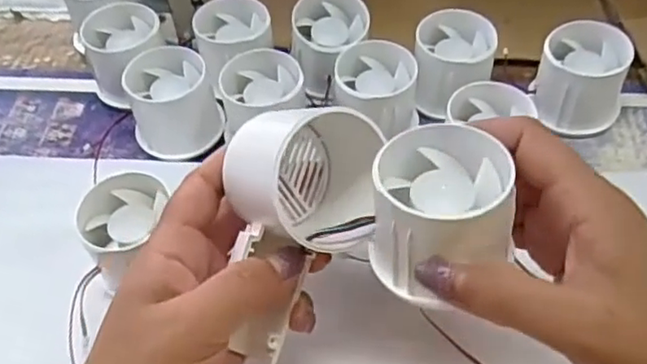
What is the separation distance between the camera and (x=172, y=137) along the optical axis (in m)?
0.41

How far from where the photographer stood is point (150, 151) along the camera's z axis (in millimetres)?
416

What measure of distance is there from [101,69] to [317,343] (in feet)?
0.77

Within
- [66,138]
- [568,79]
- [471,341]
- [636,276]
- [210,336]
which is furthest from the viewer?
[66,138]

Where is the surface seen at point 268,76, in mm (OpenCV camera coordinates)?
(-35, -67, 402)

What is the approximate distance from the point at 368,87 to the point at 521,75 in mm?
124

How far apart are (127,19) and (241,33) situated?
0.264 ft

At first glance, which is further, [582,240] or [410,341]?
[410,341]

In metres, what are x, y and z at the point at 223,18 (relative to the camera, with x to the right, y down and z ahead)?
(-0.069, -0.113, 0.439)

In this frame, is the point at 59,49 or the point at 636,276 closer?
the point at 636,276

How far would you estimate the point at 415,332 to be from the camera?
13.12 inches

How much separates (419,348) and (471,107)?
146 mm

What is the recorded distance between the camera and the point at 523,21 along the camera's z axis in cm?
48.1

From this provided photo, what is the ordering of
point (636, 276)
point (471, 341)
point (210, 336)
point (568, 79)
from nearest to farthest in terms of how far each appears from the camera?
point (636, 276)
point (210, 336)
point (471, 341)
point (568, 79)

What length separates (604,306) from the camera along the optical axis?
0.21 meters

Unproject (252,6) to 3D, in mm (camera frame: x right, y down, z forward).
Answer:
(-48, -119, 431)

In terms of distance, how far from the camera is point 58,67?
18.63 inches

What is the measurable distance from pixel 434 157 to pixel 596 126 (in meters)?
0.20

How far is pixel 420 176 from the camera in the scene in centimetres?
25.0

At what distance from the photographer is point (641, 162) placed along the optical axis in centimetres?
39.4

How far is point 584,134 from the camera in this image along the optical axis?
40.9cm

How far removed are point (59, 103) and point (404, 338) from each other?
29.2cm

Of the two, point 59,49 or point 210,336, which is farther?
point 59,49
